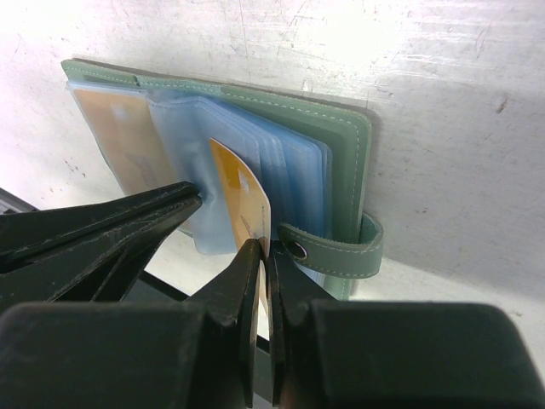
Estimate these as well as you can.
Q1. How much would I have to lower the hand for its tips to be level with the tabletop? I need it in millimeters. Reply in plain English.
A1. The tips are 17 mm up.

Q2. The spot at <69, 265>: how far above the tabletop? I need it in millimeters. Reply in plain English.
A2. Its height is 72 mm.

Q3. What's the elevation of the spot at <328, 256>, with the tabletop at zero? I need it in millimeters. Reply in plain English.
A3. Its height is 21 mm.

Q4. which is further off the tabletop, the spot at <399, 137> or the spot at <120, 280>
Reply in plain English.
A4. The spot at <120, 280> is higher.

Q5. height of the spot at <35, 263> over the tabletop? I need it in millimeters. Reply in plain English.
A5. Its height is 79 mm.

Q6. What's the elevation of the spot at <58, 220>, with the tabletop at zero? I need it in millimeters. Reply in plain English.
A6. Its height is 63 mm.

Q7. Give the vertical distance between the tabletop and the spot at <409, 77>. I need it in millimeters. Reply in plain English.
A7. It's 0 mm up.

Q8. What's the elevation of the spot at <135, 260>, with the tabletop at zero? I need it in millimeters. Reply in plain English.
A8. It's 46 mm up.

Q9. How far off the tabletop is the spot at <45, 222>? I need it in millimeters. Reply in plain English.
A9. Its height is 66 mm.

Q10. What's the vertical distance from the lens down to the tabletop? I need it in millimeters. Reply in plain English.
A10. It's 94 mm up.

